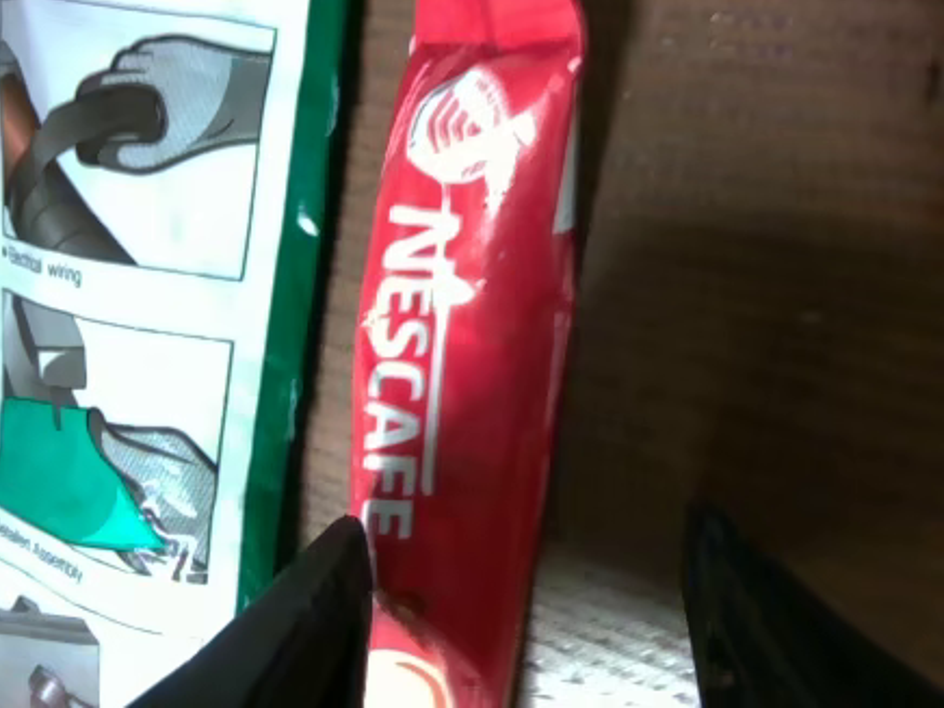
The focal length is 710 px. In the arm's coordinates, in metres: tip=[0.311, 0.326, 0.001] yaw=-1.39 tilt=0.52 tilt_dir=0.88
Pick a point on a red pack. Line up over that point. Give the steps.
Red pack: pixel (468, 263)
Going straight down, the gripper lands at: (515, 565)
Gap right in the image ≈ -0.005 m
Gap up in the image ≈ 0.042 m
Image right, in the arm's axes = (cos(yaw), sin(yaw)) = (cos(-1.39), sin(-1.39)) = (0.180, -0.984)
Image up, in the arm's axes = (-sin(yaw), cos(yaw)) = (0.984, 0.180)
Move = gap right × image right + gap up × image up = -0.005 × (0.180, -0.984) + 0.042 × (0.984, 0.180) = (0.040, 0.012) m
Goal = tip + move = (0.311, 0.326) + (0.040, 0.012) = (0.351, 0.338) m
Length of the move = √(0.040² + 0.012²) = 0.042 m
Lined up before the move (within 0.02 m)? 0.042 ≥ 0.02, so no
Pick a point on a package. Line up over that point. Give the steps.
Package: pixel (122, 100)
Going straight down, the gripper lands at: (515, 565)
Gap right in the image ≈ -0.059 m
Gap up in the image ≈ 0.067 m
Image right, in the arm's axes = (cos(yaw), sin(yaw)) = (cos(-1.39), sin(-1.39)) = (0.180, -0.984)
Image up, in the arm's axes = (-sin(yaw), cos(yaw)) = (0.984, 0.180)
Move = gap right × image right + gap up × image up = -0.059 × (0.180, -0.984) + 0.067 × (0.984, 0.180) = (0.055, 0.070) m
Goal = tip + move = (0.311, 0.326) + (0.055, 0.070) = (0.366, 0.396) m
Length of the move = √(0.055² + 0.070²) = 0.089 m
Lined up before the move (within 0.02 m)? 0.089 ≥ 0.02, so no
